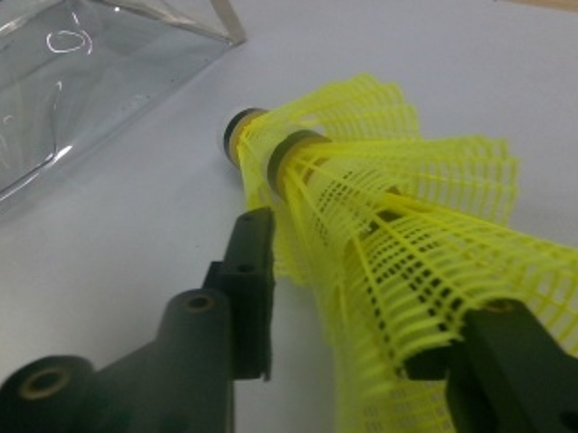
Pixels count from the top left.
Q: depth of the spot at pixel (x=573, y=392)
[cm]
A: Looks like 5.1cm.
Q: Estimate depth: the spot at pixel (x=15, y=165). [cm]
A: I'd estimate 19.6cm.
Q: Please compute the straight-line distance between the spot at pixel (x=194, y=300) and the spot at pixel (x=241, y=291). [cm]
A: That's roughly 0.9cm.
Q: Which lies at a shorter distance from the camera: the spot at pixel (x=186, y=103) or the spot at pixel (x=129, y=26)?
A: The spot at pixel (x=186, y=103).
